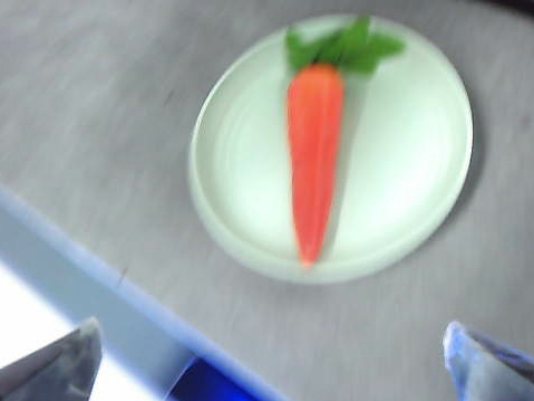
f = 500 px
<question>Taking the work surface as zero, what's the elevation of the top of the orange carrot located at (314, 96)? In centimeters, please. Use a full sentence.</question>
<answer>The top of the orange carrot located at (314, 96) is 2.4 cm above the work surface.</answer>
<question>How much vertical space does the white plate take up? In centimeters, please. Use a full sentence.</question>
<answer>The white plate rises 1.8 cm from the work surface.</answer>
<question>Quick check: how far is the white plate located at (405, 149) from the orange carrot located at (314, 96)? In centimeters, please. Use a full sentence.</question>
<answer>As the crow flies, the white plate located at (405, 149) to the orange carrot located at (314, 96) is 7.6 cm.</answer>
